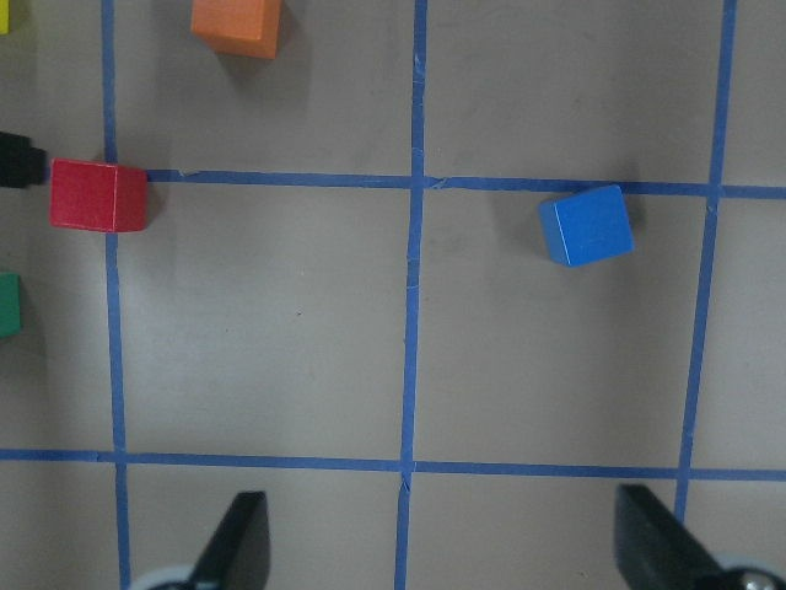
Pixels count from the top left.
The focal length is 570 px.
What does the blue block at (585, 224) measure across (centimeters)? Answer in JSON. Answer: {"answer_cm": 6.1}
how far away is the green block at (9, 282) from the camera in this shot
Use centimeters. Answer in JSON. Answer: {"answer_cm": 45.6}
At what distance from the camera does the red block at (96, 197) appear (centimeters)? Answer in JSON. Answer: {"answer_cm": 40.8}
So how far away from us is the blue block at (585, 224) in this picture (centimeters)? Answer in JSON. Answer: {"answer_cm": 41.0}
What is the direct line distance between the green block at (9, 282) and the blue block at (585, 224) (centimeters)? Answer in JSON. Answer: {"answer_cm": 45.3}
